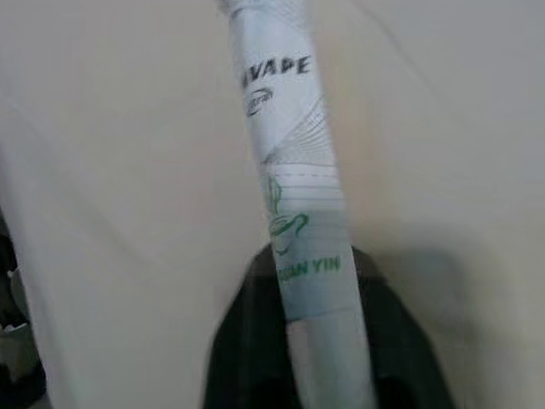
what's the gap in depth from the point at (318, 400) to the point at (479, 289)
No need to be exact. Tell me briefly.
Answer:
Roughly 0.03 metres.
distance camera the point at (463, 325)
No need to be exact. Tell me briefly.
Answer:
Somewhere near 0.09 metres.
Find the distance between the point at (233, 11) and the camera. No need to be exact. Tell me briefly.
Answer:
Estimated at 0.08 metres.
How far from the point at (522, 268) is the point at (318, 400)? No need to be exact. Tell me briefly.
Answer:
About 0.06 metres.
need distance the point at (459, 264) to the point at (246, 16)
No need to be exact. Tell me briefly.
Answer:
Roughly 0.07 metres in a straight line.
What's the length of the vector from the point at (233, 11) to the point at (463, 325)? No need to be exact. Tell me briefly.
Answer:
Straight line: 0.09 metres.
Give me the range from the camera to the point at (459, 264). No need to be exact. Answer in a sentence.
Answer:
The depth is 0.10 metres.
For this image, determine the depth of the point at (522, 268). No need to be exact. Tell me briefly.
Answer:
About 0.09 metres from the camera.
